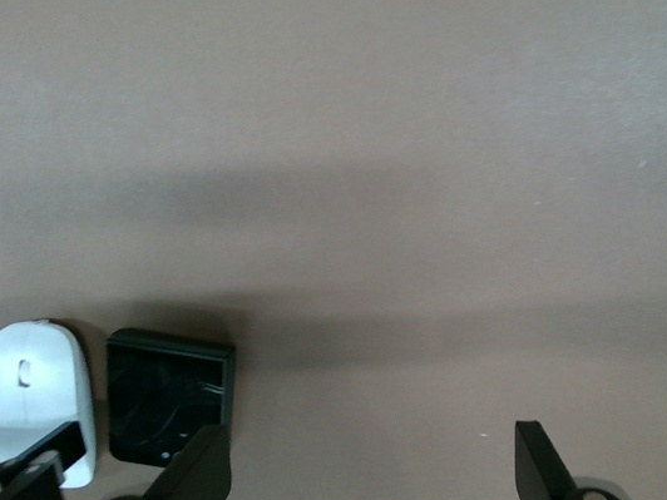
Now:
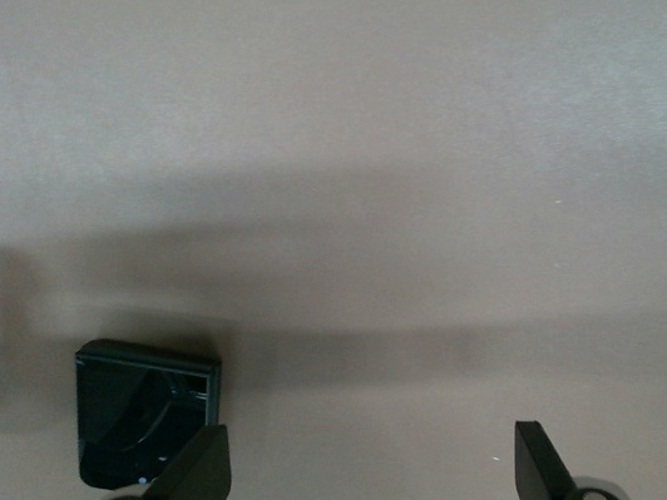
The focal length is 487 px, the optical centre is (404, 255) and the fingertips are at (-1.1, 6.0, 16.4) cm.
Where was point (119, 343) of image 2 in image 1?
[143, 332]
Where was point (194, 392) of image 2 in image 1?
[212, 377]
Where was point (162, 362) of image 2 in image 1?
[181, 348]
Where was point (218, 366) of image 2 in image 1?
[233, 351]
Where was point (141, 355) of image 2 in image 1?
[162, 341]
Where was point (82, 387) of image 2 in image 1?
[111, 371]
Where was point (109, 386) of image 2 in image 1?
[136, 370]
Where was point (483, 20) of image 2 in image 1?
[468, 42]
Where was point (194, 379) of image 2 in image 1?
[212, 363]
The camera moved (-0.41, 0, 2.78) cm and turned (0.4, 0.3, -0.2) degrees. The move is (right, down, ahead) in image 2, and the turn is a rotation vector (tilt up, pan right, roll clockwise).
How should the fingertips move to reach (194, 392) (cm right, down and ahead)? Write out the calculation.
Same point in image 1: (212, 377)
Lens distortion: small
With the camera's turn undone = (212, 377) rotated by (-0.4, -0.3, 0.2) degrees = (208, 380)
Parallax in x = 208 - 194 = 14 px
Pixels from centre = 208 - 404 = -196 px
Depth = (focal length * move right - pixels from centre * move ahead) / parallax = (487 * (-0.41) - (-196) * 2.78) / 14 = (-199.67 - (-544.88)) / 14 = 345.21 / 14 = 24.7 cm
Right of the camera = (x - centre x) * depth / focal length = (194 - 404) * 24.7 / 487 = -10.7 cm
Down from the camera = (y - centre y) * depth / focal length = (392 - 255) * 24.7 / 487 = 6.9 cm
Offset = (right, down, depth) - fingertips = (-10.7, 6.9, 24.7) - (-1.1, 6.0, 16.4) = (-9.6, 0.9, 8.3) cm
Between the fingers? no
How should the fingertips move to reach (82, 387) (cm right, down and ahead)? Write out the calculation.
Same point in image 1: (111, 371)
Lens distortion: small
With the camera's turn undone = (111, 371) rotated by (-0.4, -0.3, 0.2) degrees = (107, 374)
Parallax in x = 107 - 82 = 25 px
Pixels from centre = 107 - 404 = -297 px
Depth = (focal length * move right - pixels from centre * move ahead) / parallax = (487 * (-0.41) - (-297) * 2.78) / 25 = (-199.67 - (-825.66)) / 25 = 625.99 / 25 = 25.0 cm
Right of the camera: about -16.8 cm
Down from the camera: about 6.9 cm
Offset = (right, down, depth) - fingertips = (-16.8, 6.9, 25.0) - (-1.1, 6.0, 16.4) = (-15.7, 0.9, 8.6) cm
Between the fingers? no
